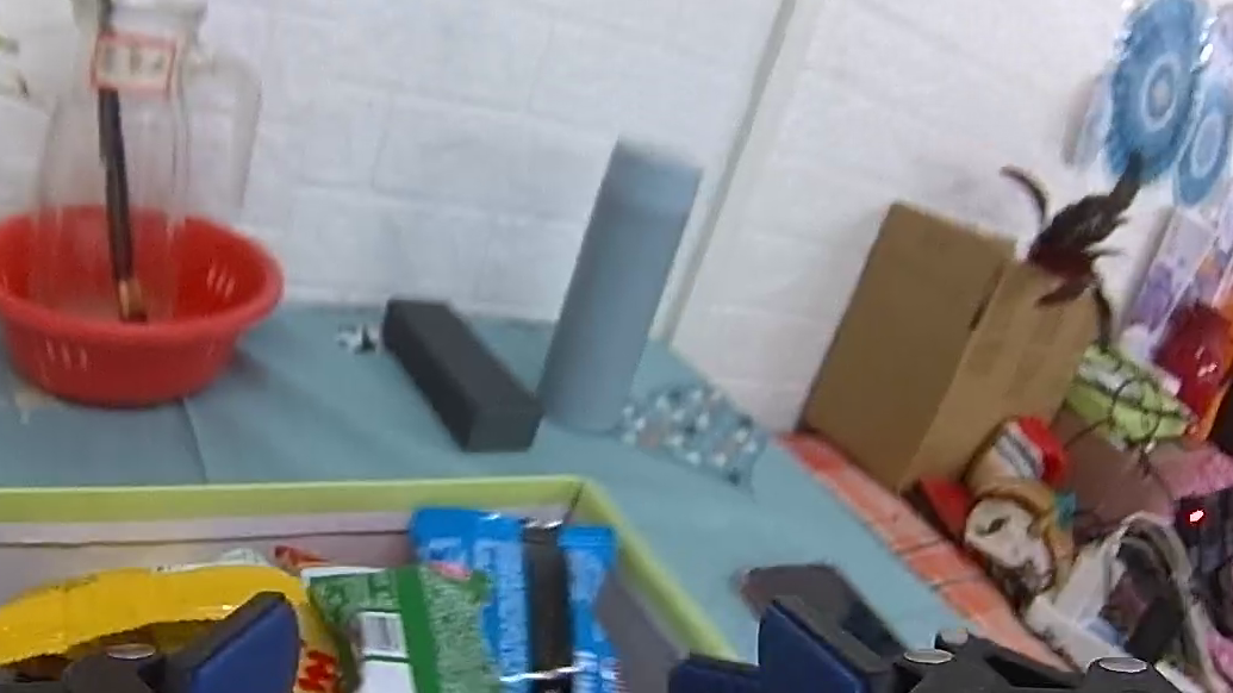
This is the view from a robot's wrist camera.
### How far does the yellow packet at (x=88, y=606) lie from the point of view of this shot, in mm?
203 mm.

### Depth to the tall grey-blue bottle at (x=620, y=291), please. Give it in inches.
21.4 in.

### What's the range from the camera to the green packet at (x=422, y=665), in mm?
228 mm.

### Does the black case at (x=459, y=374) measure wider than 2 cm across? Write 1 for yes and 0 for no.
1

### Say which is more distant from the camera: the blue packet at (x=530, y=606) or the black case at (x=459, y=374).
The black case.

